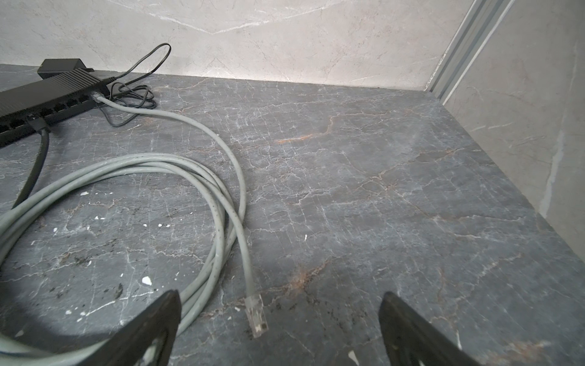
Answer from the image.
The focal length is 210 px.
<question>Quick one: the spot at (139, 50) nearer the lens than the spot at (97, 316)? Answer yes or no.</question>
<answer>no</answer>
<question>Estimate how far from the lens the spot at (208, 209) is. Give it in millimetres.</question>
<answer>205</answer>
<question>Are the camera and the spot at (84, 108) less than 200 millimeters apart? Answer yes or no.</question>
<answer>no</answer>
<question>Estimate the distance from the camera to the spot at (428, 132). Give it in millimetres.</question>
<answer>308</answer>
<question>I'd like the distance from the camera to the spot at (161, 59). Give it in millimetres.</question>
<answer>396</answer>
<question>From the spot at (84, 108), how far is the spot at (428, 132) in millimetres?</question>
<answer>503</answer>
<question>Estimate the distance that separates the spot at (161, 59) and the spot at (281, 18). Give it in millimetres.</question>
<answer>238</answer>
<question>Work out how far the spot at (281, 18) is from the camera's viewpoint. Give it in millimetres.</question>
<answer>353</answer>
